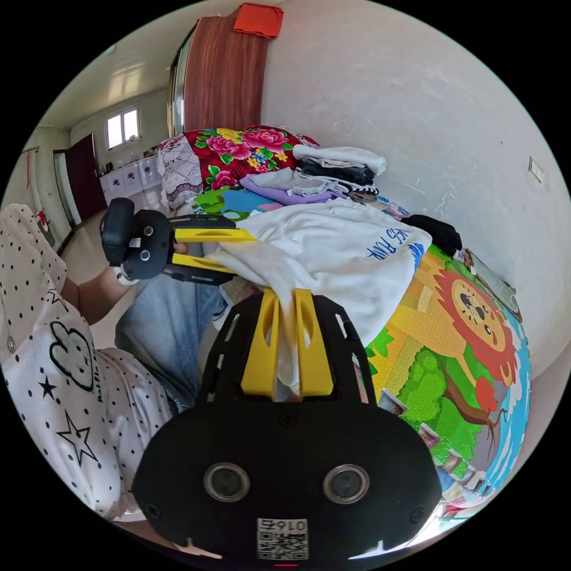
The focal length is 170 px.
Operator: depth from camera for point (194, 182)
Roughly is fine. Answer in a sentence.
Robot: The z-distance from the camera to point (194, 182) is 56 cm.
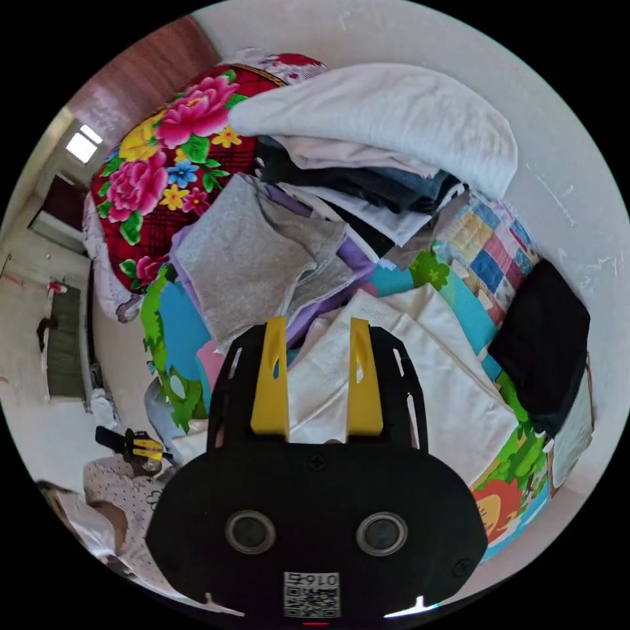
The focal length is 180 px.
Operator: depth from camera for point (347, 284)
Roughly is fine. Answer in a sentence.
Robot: The z-distance from the camera to point (347, 284) is 27 cm.
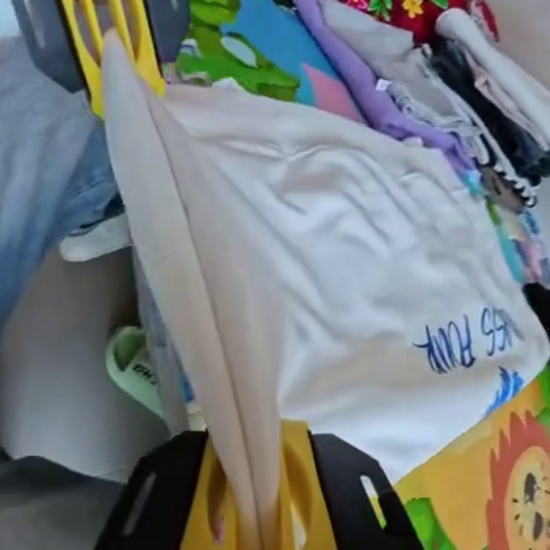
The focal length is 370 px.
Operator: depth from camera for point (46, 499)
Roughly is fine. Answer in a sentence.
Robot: The z-distance from the camera to point (46, 499) is 26 cm.
